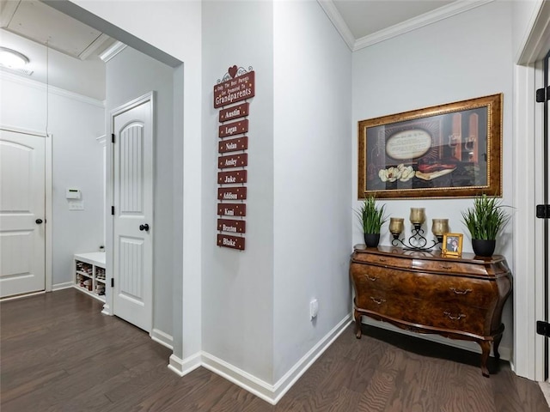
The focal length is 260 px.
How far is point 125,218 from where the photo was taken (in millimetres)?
2578

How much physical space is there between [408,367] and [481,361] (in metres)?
0.48

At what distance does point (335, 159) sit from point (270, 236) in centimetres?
111

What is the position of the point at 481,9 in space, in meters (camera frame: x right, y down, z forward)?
(1.60, -1.52, 2.03)

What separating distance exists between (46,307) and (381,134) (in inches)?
160

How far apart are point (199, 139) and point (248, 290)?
1.11m

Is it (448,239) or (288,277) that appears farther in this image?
(448,239)

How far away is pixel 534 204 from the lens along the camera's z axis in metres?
1.67

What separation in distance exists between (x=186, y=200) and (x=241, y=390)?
1.26 metres

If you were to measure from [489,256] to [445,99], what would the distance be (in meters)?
1.29

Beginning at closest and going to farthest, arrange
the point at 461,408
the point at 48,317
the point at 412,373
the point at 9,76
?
the point at 461,408 < the point at 412,373 < the point at 48,317 < the point at 9,76

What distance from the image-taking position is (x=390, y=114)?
242 centimetres

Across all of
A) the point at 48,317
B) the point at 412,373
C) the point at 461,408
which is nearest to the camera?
the point at 461,408

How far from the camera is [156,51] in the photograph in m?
1.66

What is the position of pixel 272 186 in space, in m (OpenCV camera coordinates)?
(-0.01, -0.11, 1.53)

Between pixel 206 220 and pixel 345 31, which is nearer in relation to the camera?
pixel 206 220

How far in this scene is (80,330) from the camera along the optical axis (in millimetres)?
2385

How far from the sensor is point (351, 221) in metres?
2.60

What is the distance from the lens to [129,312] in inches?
99.7

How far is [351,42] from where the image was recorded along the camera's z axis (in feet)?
8.34

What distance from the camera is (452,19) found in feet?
7.03

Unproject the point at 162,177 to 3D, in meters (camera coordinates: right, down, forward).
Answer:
(-0.94, -0.24, 2.19)
